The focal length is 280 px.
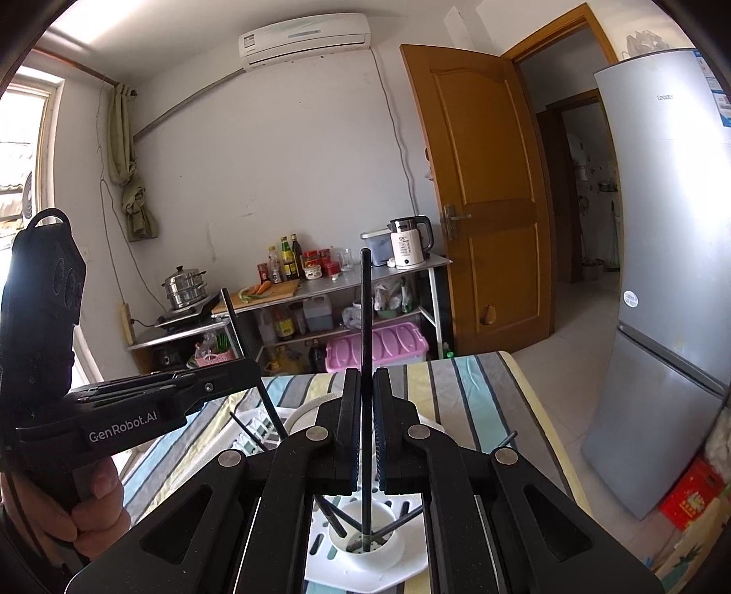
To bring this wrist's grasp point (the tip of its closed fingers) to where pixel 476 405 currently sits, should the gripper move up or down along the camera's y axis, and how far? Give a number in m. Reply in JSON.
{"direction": "down", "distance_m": 0.130}

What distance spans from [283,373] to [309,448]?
1.636 metres

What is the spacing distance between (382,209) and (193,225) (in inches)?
48.08

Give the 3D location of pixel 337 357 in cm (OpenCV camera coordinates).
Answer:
(-13.9, 27.0, 148.9)

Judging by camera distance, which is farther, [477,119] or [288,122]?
[288,122]

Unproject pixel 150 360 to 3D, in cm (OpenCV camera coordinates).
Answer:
(-130.6, 33.3, 134.6)

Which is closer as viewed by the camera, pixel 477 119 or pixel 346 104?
pixel 477 119

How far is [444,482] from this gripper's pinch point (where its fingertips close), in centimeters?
7.4

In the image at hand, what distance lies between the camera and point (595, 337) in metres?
1.536

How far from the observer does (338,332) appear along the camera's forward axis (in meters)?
1.638

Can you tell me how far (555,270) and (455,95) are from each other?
49.70 inches

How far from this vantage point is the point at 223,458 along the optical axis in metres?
0.065

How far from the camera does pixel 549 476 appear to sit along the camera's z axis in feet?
0.823

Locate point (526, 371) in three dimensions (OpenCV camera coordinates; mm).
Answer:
(987, 392, 1474)

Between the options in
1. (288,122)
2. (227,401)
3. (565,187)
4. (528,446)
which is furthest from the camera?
(565,187)

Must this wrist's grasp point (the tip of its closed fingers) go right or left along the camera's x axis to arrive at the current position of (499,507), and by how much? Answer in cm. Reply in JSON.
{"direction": "right", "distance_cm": 3.4}

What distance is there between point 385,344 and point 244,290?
84.8 cm

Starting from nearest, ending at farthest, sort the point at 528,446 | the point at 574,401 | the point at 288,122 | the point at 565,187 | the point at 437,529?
the point at 437,529 < the point at 528,446 < the point at 574,401 < the point at 288,122 < the point at 565,187

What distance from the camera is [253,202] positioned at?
154.2 centimetres

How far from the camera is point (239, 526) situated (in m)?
0.050

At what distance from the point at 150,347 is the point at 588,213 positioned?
4336 mm

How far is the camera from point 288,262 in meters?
1.614

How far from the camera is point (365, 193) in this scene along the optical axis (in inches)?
63.24

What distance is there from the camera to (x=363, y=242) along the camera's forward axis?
1667 millimetres

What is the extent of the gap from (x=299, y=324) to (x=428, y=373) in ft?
4.021

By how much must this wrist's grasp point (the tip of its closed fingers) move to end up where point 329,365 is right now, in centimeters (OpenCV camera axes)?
(-17.8, 26.6, 129.6)
